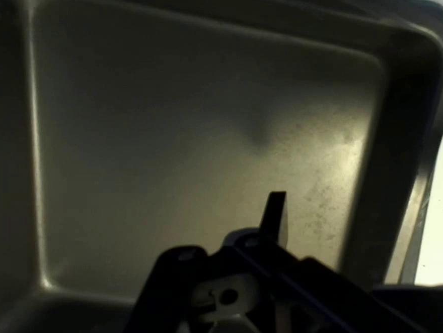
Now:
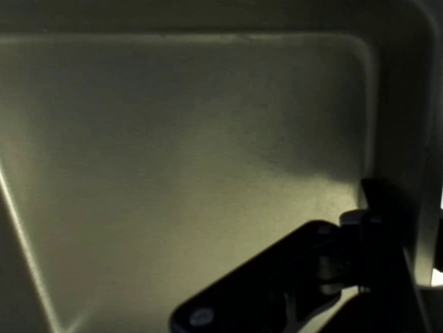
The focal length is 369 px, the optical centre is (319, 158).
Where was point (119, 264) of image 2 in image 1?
hidden
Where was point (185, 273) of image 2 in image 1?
hidden
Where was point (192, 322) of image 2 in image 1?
on the gripper
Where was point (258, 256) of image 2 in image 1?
on the gripper
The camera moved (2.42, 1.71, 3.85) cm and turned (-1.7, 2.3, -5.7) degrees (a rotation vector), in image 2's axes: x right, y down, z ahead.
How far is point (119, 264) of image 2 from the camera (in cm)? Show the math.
Same point in image 1: hidden, so can't triangulate
Depth by eye ≈ 19.6 cm
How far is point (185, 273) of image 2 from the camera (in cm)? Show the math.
Same point in image 1: hidden, so can't triangulate
Depth by eye ≈ 19.9 cm
